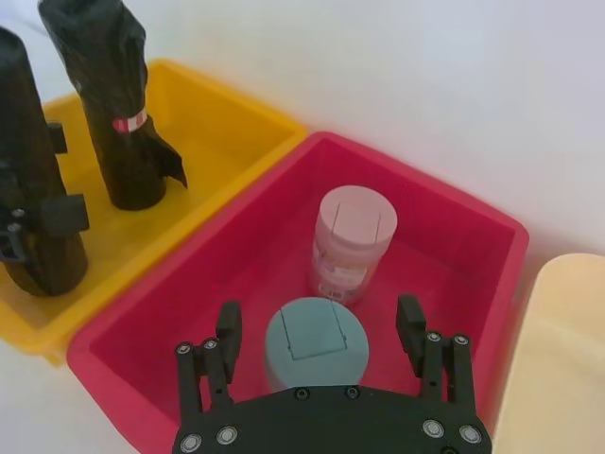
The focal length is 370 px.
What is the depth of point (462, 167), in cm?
28.0
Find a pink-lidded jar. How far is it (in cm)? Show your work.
Pixel: (355, 227)
Edges: (316, 231), (382, 256)
Size in the image = √((382 − 316)² + (256 − 231)²) = 71 px
Real size ≈ 4.5 cm
Distance = focal length × real size ÷ size in the image = 370 × 4.5 ÷ 71 = 23.5 cm
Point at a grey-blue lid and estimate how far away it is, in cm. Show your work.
Pixel: (316, 340)
Edges: (266, 346), (366, 338)
Size in the image = √((366 − 266)² + (346 − 338)²) = 100 px
Real size ≈ 4.8 cm
Distance = focal length × real size ÷ size in the image = 370 × 4.8 ÷ 100 = 17.8 cm
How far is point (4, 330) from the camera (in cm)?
17.6
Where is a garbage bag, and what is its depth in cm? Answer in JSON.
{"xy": [97, 37], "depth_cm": 20.6}
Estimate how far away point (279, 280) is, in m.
0.290
